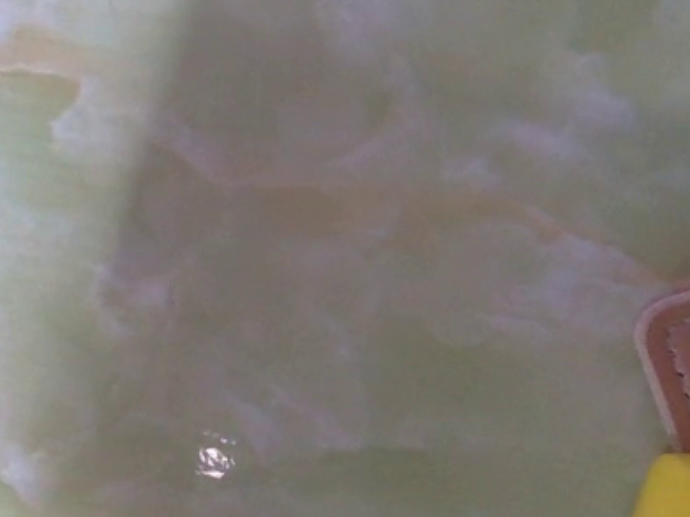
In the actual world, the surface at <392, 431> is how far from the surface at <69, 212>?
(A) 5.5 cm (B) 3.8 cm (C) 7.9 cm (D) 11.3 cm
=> A
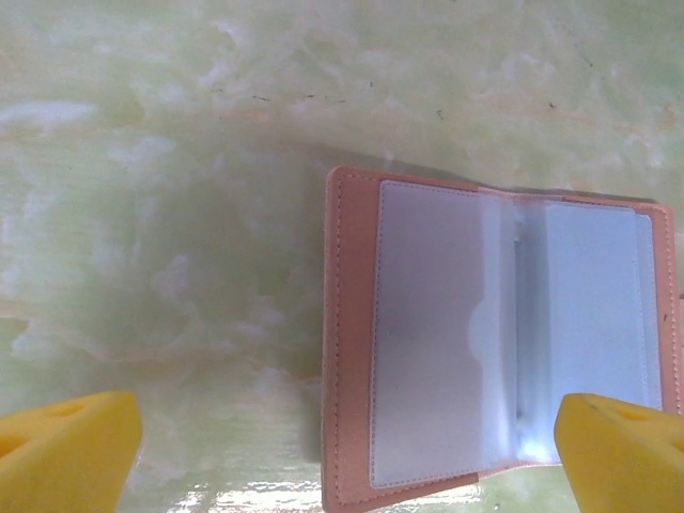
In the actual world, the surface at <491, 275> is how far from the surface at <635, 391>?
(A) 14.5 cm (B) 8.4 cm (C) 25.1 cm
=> B
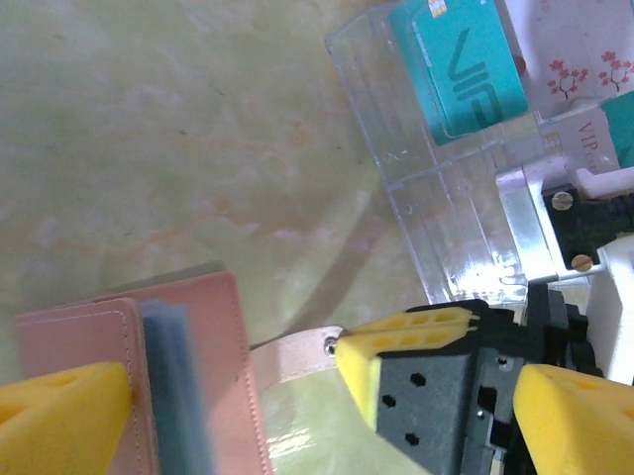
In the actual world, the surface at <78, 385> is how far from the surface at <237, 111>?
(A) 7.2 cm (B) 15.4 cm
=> B
